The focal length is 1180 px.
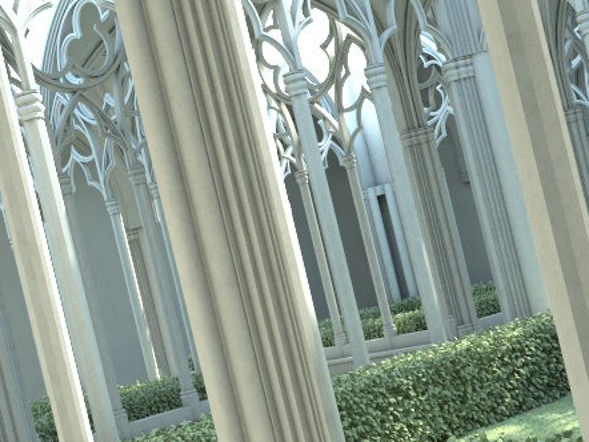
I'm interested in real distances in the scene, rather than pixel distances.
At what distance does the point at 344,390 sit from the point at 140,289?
1676 cm

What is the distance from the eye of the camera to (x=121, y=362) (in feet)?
102

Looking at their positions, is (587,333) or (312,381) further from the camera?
(312,381)

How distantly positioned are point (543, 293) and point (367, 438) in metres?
4.26

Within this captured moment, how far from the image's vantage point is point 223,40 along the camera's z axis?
17.0ft

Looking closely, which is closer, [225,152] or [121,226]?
[225,152]

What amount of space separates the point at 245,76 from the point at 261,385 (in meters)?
1.34

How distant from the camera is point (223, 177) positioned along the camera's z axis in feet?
17.1

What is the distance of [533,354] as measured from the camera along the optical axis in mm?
12728

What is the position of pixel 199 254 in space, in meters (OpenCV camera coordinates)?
(-0.42, 0.15, 5.18)

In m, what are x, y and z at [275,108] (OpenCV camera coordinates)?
(-0.40, -2.20, 23.60)

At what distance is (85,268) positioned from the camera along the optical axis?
51.7ft

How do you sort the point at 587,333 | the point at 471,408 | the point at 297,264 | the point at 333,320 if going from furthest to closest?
the point at 333,320 > the point at 471,408 > the point at 297,264 > the point at 587,333

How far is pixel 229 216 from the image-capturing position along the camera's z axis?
519 centimetres

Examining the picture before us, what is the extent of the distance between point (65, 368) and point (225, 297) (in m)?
1.71

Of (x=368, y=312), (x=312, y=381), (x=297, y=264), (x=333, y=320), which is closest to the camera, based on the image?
(x=312, y=381)

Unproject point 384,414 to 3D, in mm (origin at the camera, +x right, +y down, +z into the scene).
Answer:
(827, 1791, 10980)

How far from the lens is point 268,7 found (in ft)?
76.7

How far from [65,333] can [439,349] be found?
6675mm

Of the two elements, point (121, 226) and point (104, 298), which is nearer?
point (121, 226)

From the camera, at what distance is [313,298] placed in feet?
120

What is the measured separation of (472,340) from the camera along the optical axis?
40.4 feet

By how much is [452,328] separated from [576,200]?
55.3 ft
